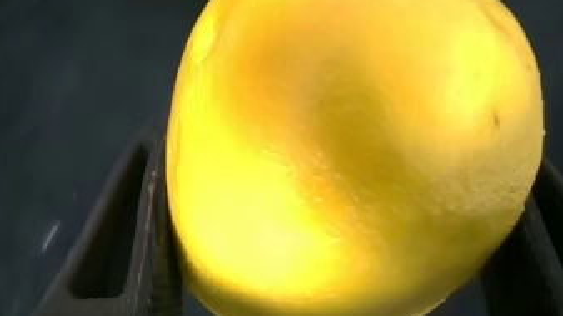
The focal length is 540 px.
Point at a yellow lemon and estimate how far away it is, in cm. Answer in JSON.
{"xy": [355, 153], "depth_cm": 6.6}
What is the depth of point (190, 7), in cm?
19.6
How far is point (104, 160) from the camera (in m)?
0.198
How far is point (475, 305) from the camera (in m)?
0.266
